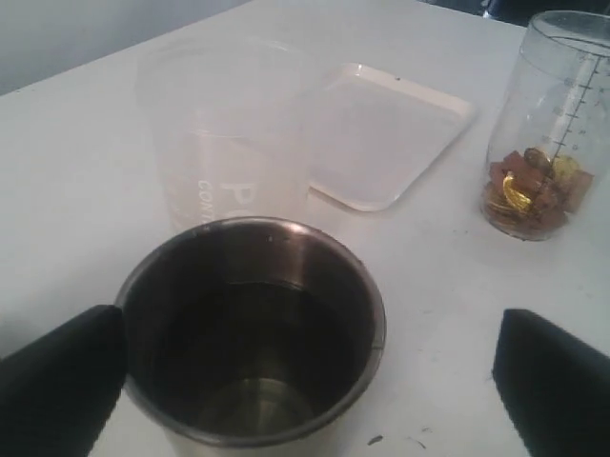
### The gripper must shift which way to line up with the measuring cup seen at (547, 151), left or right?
Should be right.

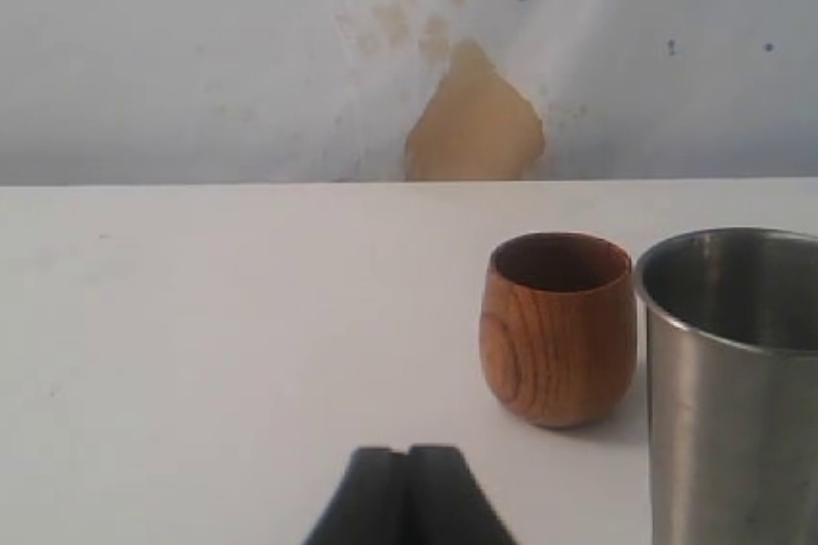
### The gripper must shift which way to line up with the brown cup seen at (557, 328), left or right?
Should be right.

